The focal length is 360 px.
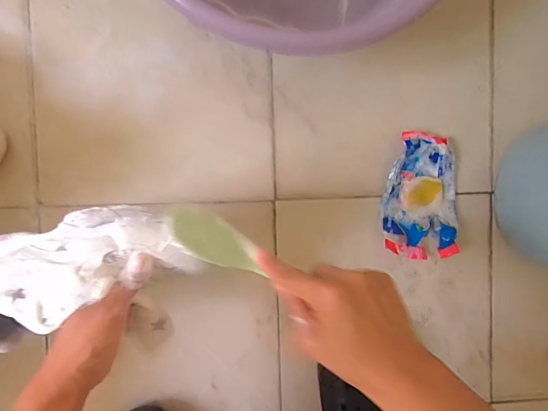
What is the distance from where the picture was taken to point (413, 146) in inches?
18.74

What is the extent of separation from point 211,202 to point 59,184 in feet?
0.64

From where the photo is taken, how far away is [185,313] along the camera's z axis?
1.612 ft

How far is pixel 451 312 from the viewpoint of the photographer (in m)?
0.50

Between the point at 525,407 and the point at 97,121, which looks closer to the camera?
the point at 97,121

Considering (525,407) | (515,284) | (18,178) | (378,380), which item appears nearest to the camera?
(378,380)

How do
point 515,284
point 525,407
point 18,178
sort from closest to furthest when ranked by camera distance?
point 18,178 → point 515,284 → point 525,407

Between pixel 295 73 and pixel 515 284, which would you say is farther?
pixel 515 284

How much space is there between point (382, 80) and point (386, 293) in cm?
31.7

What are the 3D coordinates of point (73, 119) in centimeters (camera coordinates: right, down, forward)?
(-25.5, -11.0, 46.0)

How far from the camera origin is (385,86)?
19.04 inches

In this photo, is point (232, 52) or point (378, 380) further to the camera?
point (232, 52)

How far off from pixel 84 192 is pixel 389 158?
0.40 m

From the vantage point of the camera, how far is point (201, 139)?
0.47 metres

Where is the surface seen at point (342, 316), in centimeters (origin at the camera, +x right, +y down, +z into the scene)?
(4.8, 7.8, 25.4)

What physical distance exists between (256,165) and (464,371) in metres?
0.41

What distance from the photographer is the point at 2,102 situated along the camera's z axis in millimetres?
447

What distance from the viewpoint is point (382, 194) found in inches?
18.97

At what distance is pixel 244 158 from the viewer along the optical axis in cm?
47.8

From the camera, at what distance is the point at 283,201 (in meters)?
0.48

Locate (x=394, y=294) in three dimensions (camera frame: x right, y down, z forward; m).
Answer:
(0.093, 0.069, 0.281)

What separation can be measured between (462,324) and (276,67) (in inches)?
17.12

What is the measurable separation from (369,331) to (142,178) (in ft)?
1.11
